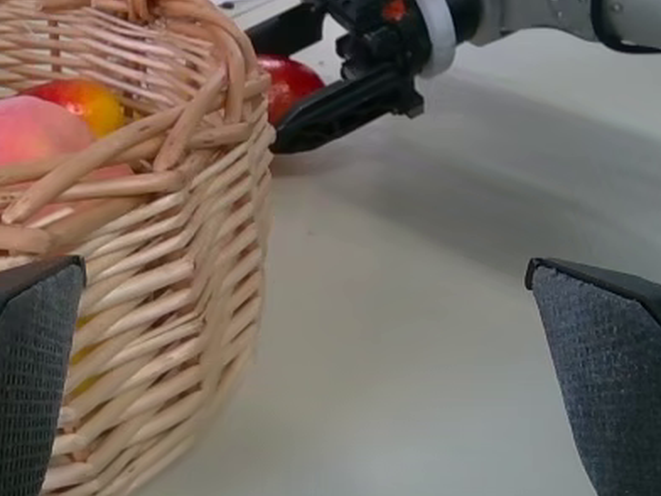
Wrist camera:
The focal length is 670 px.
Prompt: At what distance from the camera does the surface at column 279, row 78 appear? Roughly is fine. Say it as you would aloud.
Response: thirty-four centimetres

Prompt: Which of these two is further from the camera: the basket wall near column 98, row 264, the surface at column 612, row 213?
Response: the surface at column 612, row 213

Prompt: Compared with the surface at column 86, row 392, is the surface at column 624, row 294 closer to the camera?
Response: yes

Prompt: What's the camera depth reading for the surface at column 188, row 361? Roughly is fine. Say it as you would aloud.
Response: eighteen centimetres

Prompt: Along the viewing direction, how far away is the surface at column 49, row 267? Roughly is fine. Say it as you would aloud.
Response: nine centimetres

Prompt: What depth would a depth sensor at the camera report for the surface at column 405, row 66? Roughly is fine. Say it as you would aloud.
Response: thirty-four centimetres

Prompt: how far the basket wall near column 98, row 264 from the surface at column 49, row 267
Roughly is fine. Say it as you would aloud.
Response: five centimetres

